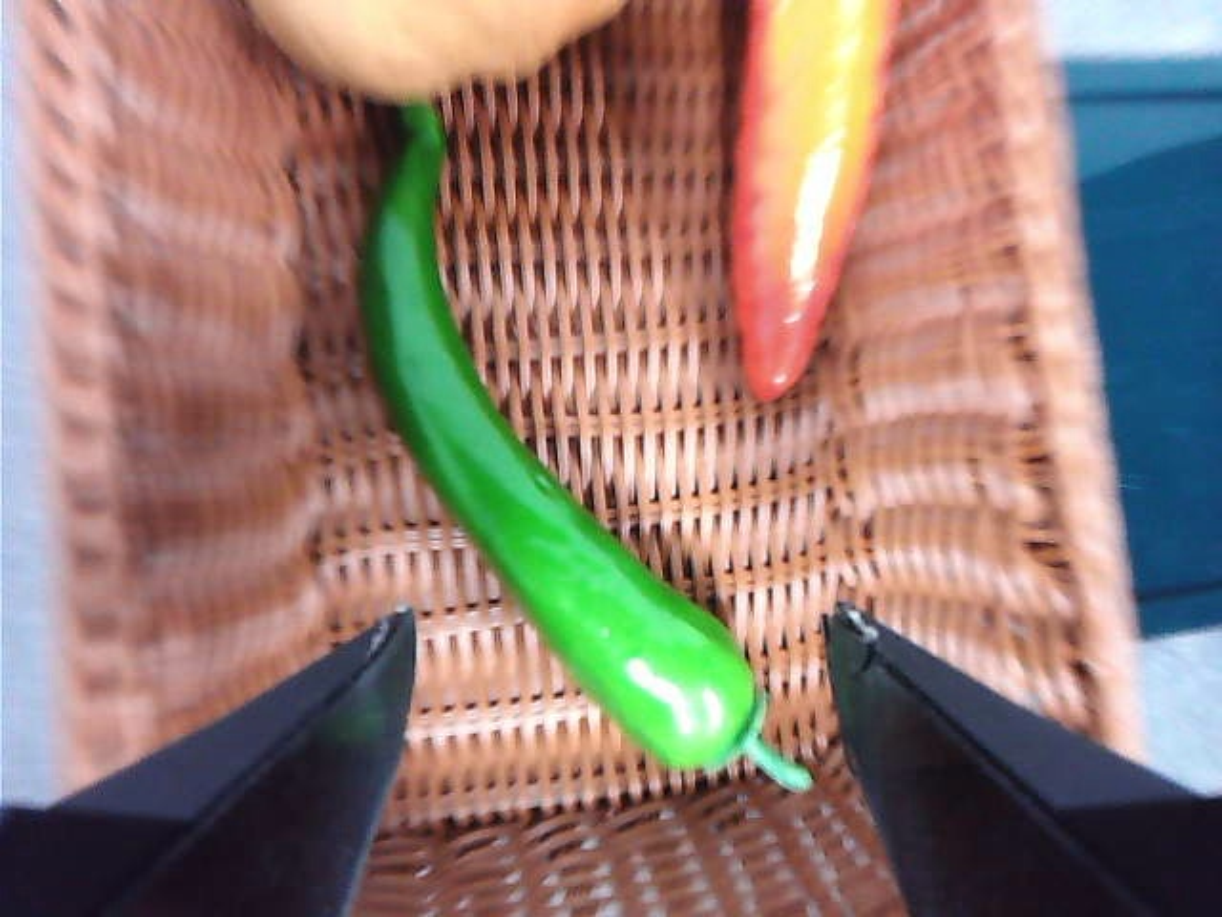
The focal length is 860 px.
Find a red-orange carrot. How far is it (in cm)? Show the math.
Pixel: (802, 174)
Edge pixels: (735, 191), (862, 203)
Size in pixels = sqrt((862 - 735)^2 + (203 - 191)^2) = 128 px
Real size ≈ 3.1 cm
Depth = focal length * real size / size in pixels = 860 * 3.1 / 128 = 20.8 cm
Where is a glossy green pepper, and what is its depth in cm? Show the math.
Pixel: (514, 516)
Edge pixels: (378, 202), (699, 769)
Size in pixels = sqrt((699 - 378)^2 + (769 - 202)^2) = 652 px
Real size ≈ 14.6 cm
Depth = focal length * real size / size in pixels = 860 * 14.6 / 652 = 19.3 cm
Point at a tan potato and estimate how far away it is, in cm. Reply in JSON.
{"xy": [419, 29], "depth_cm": 18.3}
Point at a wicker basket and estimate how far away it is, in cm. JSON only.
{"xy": [917, 478], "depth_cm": 21.7}
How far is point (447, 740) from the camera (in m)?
0.20
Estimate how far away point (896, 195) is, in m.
0.22
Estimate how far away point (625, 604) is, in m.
0.18
